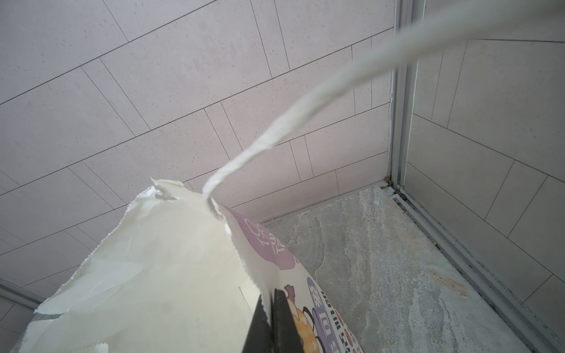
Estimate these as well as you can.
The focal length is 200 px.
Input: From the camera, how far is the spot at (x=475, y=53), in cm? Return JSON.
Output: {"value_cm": 28.2}
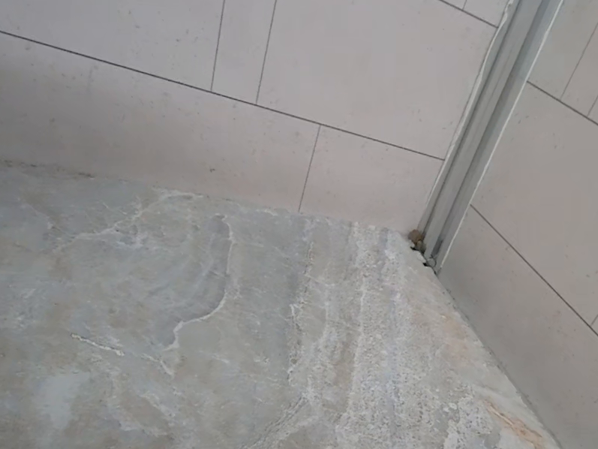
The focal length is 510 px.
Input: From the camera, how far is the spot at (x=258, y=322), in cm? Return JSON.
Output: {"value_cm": 33.6}
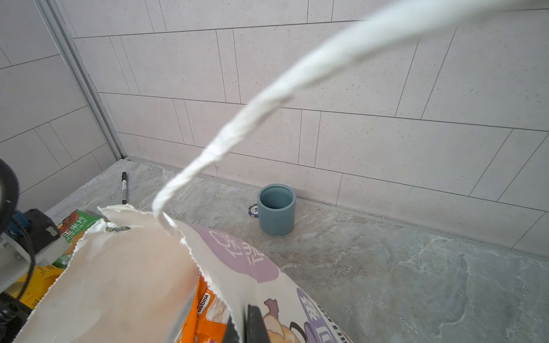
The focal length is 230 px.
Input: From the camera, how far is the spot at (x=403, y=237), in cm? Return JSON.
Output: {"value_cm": 46.9}
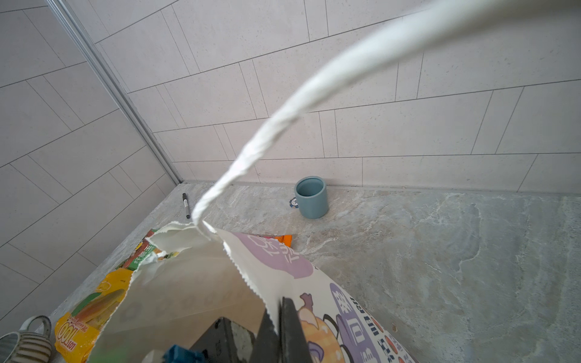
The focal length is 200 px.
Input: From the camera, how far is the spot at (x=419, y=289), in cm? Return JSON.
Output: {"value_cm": 34.1}
